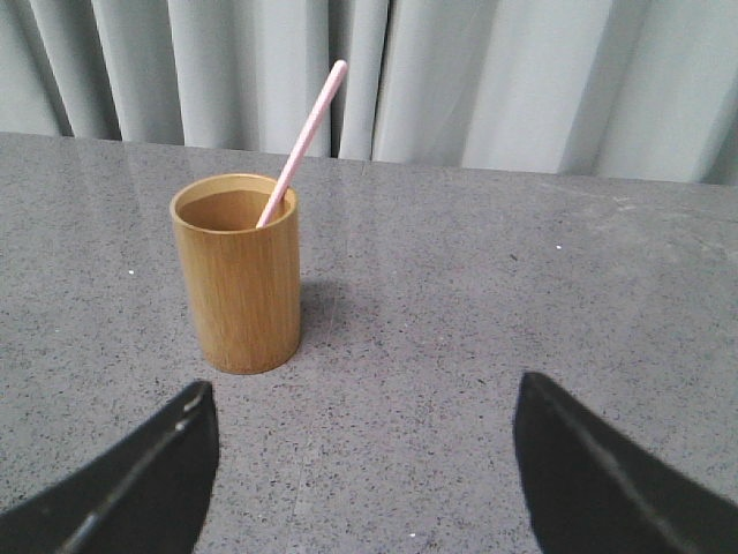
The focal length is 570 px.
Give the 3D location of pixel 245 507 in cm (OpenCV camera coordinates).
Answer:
(-7.2, 14.7, 34.5)

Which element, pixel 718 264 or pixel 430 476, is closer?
pixel 430 476

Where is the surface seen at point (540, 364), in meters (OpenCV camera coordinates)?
(0.138, 0.079, 0.450)

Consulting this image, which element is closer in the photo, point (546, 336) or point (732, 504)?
point (732, 504)

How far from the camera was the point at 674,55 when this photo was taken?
25.30 inches

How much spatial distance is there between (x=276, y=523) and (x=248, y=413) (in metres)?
0.083

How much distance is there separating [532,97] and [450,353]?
1.218ft

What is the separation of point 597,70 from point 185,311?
512 mm

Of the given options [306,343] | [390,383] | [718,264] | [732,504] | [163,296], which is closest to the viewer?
[732,504]

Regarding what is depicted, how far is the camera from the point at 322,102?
14.94 inches

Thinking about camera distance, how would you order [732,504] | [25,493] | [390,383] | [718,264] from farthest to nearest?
[718,264], [390,383], [25,493], [732,504]

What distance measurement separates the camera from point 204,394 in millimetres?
106

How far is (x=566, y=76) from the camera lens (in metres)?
0.647

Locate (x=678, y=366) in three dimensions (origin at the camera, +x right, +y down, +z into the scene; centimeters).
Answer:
(24.8, 8.1, 45.4)

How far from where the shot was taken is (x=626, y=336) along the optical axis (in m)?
0.481

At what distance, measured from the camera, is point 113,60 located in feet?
2.250

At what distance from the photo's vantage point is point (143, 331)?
46.0cm

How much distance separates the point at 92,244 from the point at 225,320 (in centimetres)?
24.0

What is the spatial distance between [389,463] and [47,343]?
0.281 metres

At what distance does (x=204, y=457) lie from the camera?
4.08 inches

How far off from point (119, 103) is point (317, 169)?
10.47 inches

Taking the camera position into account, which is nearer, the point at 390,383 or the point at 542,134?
the point at 390,383

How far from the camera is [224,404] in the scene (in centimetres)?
40.5
